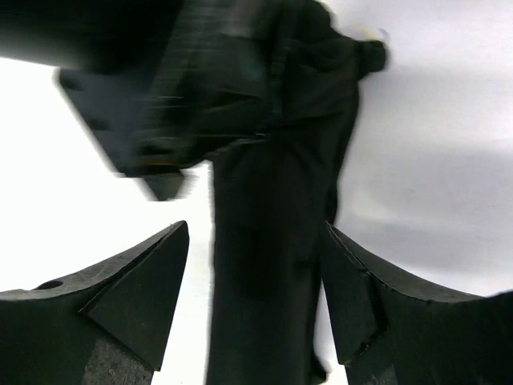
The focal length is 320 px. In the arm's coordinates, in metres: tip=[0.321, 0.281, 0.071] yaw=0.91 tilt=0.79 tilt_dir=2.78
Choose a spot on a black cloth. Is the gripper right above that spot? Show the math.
Black cloth: pixel (276, 192)
Spot straight below the gripper: (265, 219)
Gap right in the picture ~ 0.004 m
Gap up in the picture ~ 0.014 m
Picture right, in the arm's axes = (cos(yaw), sin(yaw)) = (cos(0.91), sin(0.91)) = (0.614, 0.790)
Picture up, in the arm's axes = (-sin(yaw), cos(yaw)) = (-0.790, 0.614)
Move = gap right * picture right + gap up * picture up = 0.004 * (0.614, 0.790) + 0.014 * (-0.790, 0.614) = (-0.009, 0.012) m
New position = tip + move = (0.321, 0.281) + (-0.009, 0.012) = (0.312, 0.293) m
Length of the move = sqrt((-0.009)**2 + 0.012**2) = 0.015 m
Lined up (within 0.02 m)? 0.015 < 0.02, so yes
